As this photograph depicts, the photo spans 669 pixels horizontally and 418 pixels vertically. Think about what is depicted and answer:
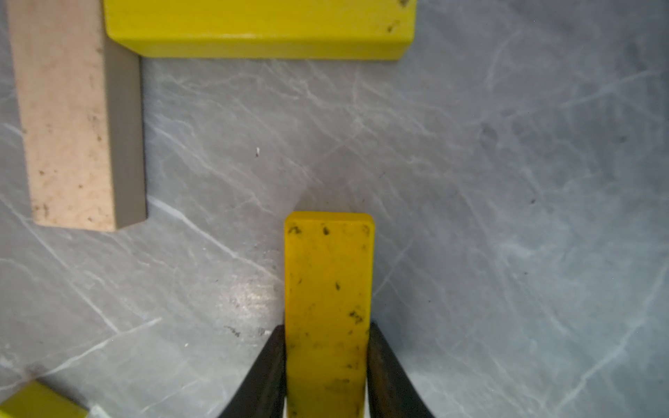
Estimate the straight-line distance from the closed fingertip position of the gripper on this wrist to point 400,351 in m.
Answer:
0.032

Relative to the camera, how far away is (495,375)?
0.101m

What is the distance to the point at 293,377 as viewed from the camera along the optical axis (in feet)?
0.274

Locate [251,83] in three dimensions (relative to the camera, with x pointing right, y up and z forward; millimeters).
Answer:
(-28, 41, 86)

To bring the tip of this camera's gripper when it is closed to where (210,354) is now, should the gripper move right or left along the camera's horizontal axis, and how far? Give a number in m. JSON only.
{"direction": "left", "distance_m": 0.053}

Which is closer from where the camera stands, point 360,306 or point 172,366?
point 360,306

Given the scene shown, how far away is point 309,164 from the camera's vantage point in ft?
0.295

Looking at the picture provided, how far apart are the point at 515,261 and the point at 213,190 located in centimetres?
12.3

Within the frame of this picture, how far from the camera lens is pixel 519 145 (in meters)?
0.086

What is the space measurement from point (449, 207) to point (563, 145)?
0.148 ft

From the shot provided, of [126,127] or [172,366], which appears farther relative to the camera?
[172,366]

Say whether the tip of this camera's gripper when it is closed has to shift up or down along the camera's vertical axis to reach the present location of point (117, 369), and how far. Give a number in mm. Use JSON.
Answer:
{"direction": "down", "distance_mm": 20}

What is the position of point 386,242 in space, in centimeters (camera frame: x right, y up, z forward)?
(2.3, -1.4, 9.4)

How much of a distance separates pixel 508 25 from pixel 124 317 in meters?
0.184

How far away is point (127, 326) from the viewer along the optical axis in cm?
10.3

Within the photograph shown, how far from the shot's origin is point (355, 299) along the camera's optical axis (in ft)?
0.263

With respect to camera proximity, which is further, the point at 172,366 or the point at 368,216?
the point at 172,366

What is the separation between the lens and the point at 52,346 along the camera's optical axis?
0.106m

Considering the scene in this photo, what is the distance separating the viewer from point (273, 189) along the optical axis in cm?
9.2

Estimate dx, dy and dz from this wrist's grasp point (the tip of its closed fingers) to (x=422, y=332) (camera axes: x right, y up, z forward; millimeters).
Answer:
(40, 0, 4)

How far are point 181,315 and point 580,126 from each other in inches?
6.73

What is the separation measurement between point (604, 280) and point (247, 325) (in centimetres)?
14.6

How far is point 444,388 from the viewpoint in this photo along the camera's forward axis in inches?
4.07

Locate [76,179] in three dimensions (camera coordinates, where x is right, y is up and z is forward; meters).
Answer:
(-0.086, 0.008, 0.080)

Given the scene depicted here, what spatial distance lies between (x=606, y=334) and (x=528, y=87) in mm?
99
